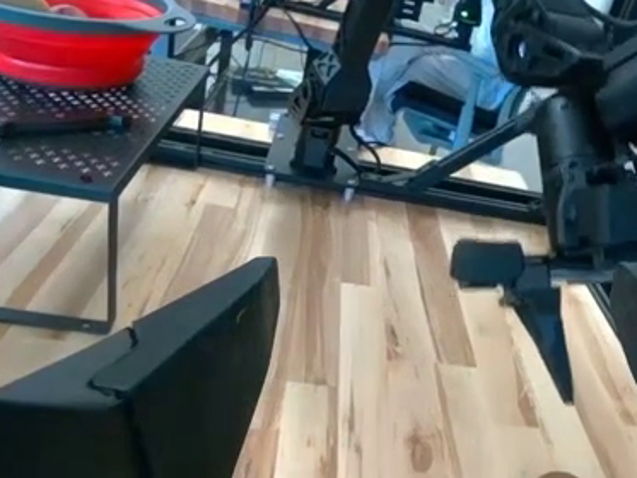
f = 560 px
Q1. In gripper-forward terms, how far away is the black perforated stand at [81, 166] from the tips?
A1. roughly 300 millimetres

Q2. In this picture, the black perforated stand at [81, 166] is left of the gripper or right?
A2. left

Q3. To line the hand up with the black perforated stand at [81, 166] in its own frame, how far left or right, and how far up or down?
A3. 250 millimetres to the left / 63 millimetres down

